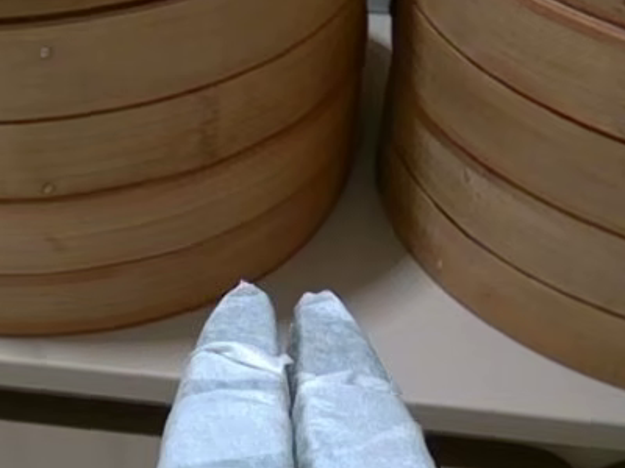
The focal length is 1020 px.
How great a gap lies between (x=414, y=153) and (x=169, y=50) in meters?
0.116

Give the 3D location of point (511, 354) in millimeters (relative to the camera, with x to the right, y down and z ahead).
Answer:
(71, 45, 377)

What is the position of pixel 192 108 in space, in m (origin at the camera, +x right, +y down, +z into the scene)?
(-0.040, -0.040, 0.336)

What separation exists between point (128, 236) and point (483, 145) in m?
0.124

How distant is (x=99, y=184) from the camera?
1.108 feet

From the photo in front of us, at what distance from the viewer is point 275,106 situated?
364 millimetres

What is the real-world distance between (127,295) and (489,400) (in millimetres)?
135

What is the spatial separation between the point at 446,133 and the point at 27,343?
0.558 feet

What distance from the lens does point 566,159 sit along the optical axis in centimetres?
33.1

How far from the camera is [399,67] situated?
0.402 m

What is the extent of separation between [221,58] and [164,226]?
6.3 cm

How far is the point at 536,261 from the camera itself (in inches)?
14.09

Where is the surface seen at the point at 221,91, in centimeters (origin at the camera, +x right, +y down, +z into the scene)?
(-3.1, -4.6, 34.0)

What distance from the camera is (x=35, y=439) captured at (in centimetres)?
38.9

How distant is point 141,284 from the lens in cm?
37.0

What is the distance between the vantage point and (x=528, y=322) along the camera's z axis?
14.70 inches

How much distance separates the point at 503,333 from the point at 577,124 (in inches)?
3.63

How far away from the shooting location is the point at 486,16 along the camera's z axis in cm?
33.5
